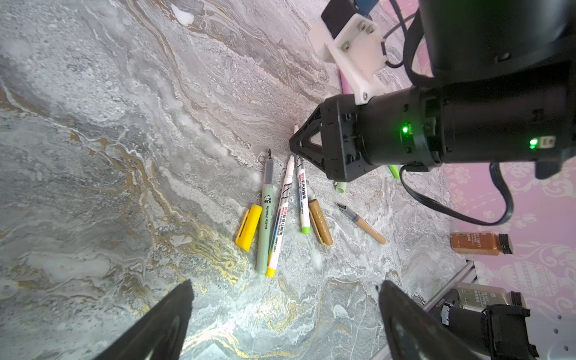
Could you say whether the white lime-ended pen near (303, 199) or the pale green pen near (265, 211) is closer to the end effector tips?
A: the pale green pen
B: the white lime-ended pen
A
Is the tan pen near (363, 224) leftward or rightward of the gripper?
A: left
B: right
B
how far ahead along the gripper direction is the white yellow-ended pen near (282, 218)
A: 26.4 centimetres
B: 17.4 centimetres
C: 11.5 centimetres
C
